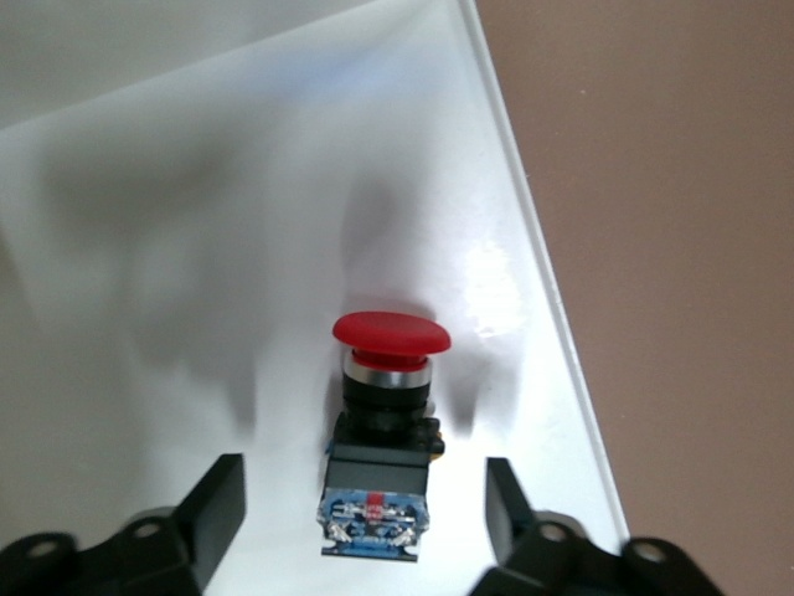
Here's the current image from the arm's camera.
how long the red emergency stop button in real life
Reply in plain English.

Around 1.6 inches, longest side.

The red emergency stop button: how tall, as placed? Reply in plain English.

It's 1.0 inches tall.

